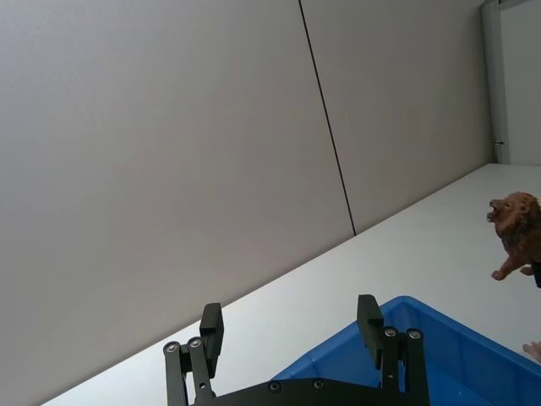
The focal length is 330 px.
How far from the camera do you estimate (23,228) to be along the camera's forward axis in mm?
406

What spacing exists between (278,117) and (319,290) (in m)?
0.28

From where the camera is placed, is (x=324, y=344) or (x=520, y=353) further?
(x=520, y=353)

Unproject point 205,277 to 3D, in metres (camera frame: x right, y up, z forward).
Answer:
(-0.105, -0.126, 0.528)

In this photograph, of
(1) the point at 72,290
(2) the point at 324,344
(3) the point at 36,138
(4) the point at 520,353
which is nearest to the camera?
(2) the point at 324,344

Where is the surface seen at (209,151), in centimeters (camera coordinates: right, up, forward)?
(-9.5, 7.0, 50.4)

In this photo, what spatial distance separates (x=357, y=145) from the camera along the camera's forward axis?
62.5 cm

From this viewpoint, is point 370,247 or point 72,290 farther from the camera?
point 370,247

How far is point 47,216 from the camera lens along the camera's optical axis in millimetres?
417

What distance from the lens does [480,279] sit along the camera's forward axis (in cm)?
44.4

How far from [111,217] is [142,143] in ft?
0.36

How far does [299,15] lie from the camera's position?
536 mm

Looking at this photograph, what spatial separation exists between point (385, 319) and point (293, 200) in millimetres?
287

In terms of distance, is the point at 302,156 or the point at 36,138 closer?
the point at 36,138

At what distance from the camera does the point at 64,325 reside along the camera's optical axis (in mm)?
443

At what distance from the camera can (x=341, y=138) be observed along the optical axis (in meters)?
0.61

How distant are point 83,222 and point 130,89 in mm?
188

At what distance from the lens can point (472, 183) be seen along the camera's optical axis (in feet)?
2.36

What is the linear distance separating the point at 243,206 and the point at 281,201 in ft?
0.23

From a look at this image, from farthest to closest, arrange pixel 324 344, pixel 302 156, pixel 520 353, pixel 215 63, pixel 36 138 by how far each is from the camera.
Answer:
pixel 302 156
pixel 215 63
pixel 36 138
pixel 520 353
pixel 324 344

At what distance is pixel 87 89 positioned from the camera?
1.390 feet

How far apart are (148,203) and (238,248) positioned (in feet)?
0.53

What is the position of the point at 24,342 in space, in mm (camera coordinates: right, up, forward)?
(-318, -185, 423)
